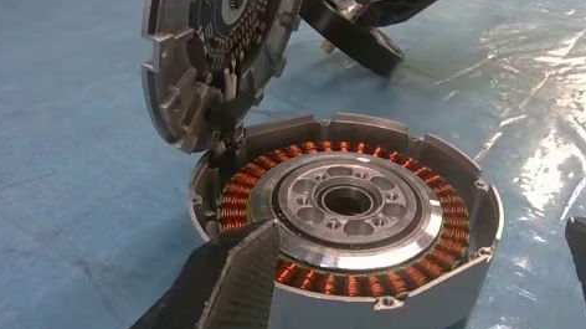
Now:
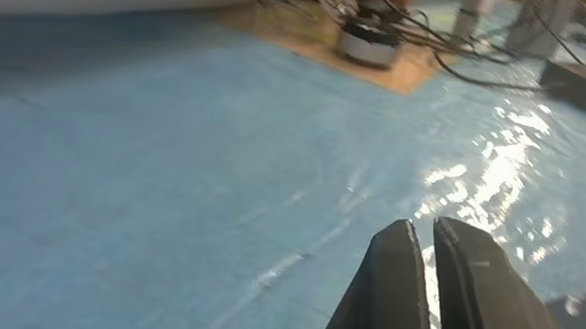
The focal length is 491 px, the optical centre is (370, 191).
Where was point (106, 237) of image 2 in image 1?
[108, 28]
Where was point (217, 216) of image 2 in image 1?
hidden
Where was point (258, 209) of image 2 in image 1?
hidden
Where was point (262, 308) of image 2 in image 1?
hidden
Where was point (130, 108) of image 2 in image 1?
out of view
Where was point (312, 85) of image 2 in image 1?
out of view
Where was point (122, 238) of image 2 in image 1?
[120, 29]
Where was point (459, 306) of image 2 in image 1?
on the gripper
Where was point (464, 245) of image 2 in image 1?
on the gripper
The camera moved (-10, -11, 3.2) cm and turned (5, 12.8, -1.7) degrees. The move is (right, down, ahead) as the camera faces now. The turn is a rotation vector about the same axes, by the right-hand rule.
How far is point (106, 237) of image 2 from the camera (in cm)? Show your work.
Match in image 1: (108, 28)
Lens distortion: small
Corrected for the turn = (108, 28) rotated by (-5, -12.8, 1.7) degrees = (-39, 42)
Shift in y = 42 - 237 = -195 px
Pixels from centre = 42 - 191 = -149 px
Depth = (focal length * move down - pixels from centre * move ahead) / shift = (491 * (-11) - (-149) * 3.2) / (-195) = (-5401 - (-476.8)) / (-195) = -4924.2 / (-195) = 25.3 cm
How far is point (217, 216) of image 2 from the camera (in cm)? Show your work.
Match in image 1: hidden, so can't triangulate
Depth by eye ~ 28.7 cm
